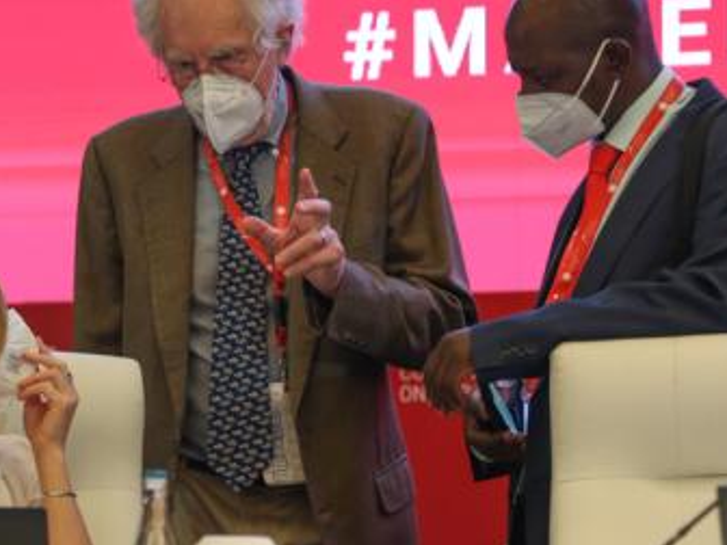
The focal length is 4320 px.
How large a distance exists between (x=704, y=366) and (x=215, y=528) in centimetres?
108

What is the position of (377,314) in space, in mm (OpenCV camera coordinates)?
(20, 60, 6098)

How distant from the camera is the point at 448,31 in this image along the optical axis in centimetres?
935

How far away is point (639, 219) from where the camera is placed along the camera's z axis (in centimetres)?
619

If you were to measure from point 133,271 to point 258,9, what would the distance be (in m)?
0.44

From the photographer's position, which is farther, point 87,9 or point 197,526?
point 87,9

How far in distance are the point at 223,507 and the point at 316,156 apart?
23.1 inches

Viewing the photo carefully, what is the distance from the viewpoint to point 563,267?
6.41 meters

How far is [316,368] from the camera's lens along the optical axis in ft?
21.0

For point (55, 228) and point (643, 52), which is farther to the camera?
point (55, 228)

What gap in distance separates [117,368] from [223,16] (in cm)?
81

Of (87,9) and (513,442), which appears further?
(87,9)

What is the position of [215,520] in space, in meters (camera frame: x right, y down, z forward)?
(-0.22, 0.36, 6.29)

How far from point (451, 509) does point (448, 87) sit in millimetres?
1093

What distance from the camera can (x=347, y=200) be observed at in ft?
21.4

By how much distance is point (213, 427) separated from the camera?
6.27 metres

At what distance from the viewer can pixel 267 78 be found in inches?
257

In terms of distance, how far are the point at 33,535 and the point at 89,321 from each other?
7.72 ft

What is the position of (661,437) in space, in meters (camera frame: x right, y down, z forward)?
(0.38, 0.21, 5.48)

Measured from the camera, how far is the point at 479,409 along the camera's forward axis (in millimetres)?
6535

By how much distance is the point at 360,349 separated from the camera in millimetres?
6175
